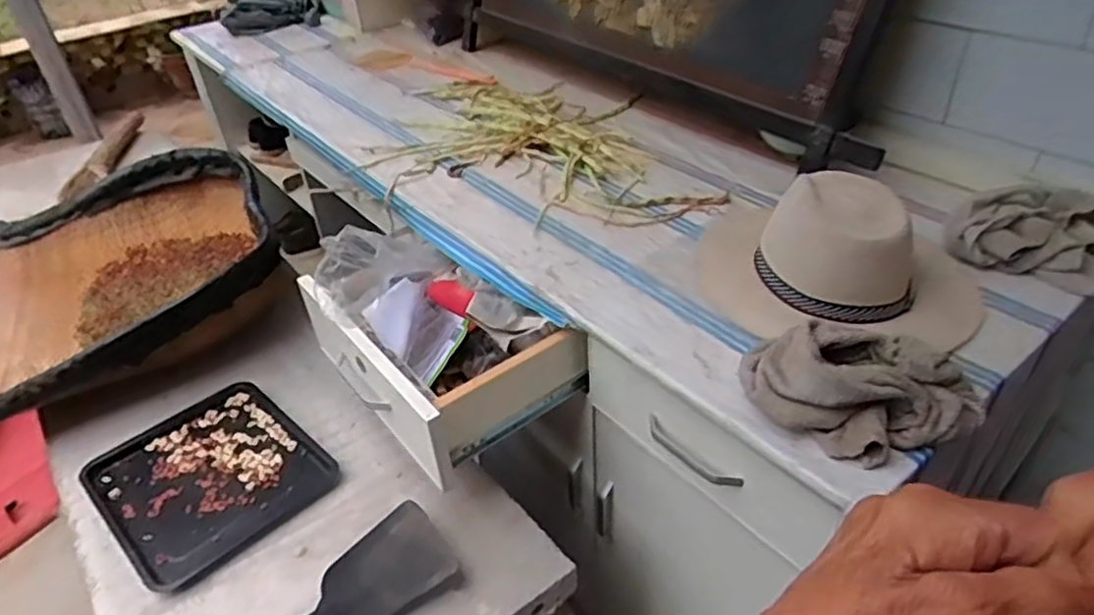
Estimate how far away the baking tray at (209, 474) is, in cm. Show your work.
Opposite edges: (115, 539), (294, 421)
Physical span ≈ 30.7 cm
Span in the image = √((294 - 115)² + (539 - 421)²) = 214 px
Focal length ≈ 690 px
Depth = focal length × physical span / span in the image = 690 × 30.7 / 214 = 99.0 cm
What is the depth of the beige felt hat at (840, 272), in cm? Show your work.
Opposite edges: (695, 261), (977, 283)
Physical span ≈ 35.5 cm
Span in the image = √((977 - 695)² + (283 - 261)²) = 283 px
Depth = focal length × physical span / span in the image = 690 × 35.5 / 283 = 86.6 cm
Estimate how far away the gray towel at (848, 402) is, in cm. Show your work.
Opposite edges: (738, 371), (985, 417)
Physical span ≈ 24.6 cm
Span in the image = √((985 - 738)² + (417 - 371)²) = 251 px
Depth = focal length × physical span / span in the image = 690 × 24.6 / 251 = 67.6 cm
